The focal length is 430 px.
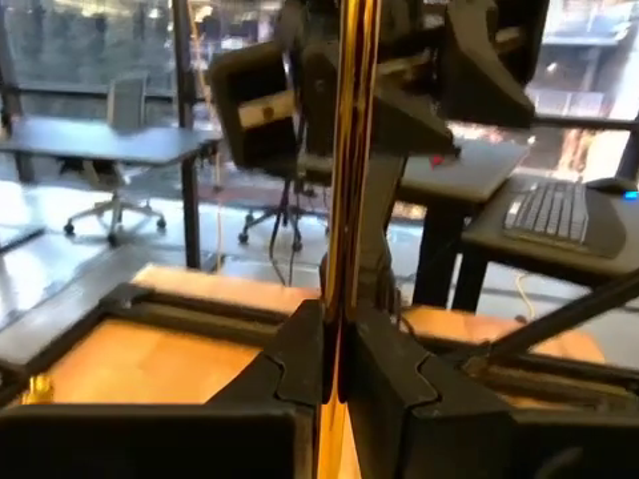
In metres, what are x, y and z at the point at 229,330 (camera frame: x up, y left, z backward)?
(-0.129, 0.127, -0.599)

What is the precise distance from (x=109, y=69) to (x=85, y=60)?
0.204 metres

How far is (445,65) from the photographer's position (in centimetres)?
22.7

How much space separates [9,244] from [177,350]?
2758 mm

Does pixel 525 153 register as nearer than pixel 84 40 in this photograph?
Yes

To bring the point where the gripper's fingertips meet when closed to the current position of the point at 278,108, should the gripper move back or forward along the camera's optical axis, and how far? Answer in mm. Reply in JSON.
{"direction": "forward", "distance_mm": 107}

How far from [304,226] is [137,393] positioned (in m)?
2.666

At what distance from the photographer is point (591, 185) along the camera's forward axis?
1112mm

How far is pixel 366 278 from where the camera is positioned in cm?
50.8

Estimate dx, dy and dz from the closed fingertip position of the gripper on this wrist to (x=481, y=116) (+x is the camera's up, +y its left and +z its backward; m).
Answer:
(0.081, -0.078, -0.110)

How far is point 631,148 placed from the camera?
3.011 metres

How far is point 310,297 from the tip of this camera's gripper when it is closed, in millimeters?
598

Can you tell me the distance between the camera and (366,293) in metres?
0.509

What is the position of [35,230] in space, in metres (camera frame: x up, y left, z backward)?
(0.060, 1.979, -2.847)

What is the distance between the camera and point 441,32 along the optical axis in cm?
23.1

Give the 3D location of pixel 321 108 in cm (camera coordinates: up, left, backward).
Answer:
(6.6, -0.1, -21.9)

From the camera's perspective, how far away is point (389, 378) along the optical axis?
0.220ft

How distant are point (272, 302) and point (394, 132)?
50.2 centimetres

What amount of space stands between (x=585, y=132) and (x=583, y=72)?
0.389m

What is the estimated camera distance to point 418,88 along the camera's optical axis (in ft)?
0.743

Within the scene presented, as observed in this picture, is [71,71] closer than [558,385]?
No

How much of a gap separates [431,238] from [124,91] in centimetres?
243.7

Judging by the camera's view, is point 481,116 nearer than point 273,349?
No

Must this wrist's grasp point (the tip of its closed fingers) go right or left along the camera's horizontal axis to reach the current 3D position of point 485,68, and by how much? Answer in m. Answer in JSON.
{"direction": "right", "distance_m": 0.078}

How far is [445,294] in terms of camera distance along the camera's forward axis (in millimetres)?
919

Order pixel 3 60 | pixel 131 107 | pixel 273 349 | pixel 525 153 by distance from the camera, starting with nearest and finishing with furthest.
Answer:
1. pixel 273 349
2. pixel 525 153
3. pixel 131 107
4. pixel 3 60

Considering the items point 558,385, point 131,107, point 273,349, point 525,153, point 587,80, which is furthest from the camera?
point 587,80
